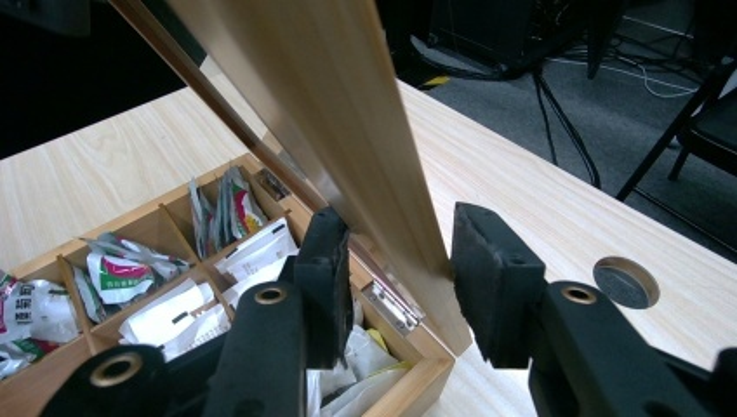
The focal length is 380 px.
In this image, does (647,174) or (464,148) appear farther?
(647,174)

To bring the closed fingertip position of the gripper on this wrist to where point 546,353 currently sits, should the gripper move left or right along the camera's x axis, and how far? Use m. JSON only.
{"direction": "right", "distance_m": 0.024}

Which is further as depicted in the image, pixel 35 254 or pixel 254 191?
pixel 35 254

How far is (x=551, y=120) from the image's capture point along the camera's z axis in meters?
1.466

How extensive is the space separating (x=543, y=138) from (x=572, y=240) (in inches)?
46.94

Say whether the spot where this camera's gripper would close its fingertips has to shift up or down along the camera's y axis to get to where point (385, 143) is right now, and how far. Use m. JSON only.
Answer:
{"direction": "up", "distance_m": 0.017}

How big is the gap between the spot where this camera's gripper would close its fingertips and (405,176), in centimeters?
4.7

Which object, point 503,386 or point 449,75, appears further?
point 449,75

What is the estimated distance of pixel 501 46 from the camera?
1557 mm

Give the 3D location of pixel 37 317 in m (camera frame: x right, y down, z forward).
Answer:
(-0.199, 0.066, 0.226)

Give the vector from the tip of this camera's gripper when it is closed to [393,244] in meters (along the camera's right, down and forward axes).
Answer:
(-0.003, 0.001, -0.033)

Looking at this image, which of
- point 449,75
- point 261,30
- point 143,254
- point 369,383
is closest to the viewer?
point 261,30

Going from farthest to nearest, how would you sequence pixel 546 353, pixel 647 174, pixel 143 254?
pixel 647 174 → pixel 143 254 → pixel 546 353

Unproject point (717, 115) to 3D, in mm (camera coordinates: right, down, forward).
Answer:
(749, -198, 805)

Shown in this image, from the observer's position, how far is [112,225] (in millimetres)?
269

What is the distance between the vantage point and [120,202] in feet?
1.269

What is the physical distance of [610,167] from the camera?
1287 mm

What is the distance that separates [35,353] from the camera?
0.214 meters

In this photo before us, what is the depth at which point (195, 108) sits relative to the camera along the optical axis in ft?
1.617

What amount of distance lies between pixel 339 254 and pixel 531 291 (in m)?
0.038

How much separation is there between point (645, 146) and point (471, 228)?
160.9cm

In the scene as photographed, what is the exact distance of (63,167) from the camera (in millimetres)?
423

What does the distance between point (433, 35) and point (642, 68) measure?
0.957m

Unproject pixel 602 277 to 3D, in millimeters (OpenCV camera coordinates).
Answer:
(200, 59, 320)

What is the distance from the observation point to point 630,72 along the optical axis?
1.677 meters

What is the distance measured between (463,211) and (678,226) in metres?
1.307

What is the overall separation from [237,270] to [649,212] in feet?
4.146
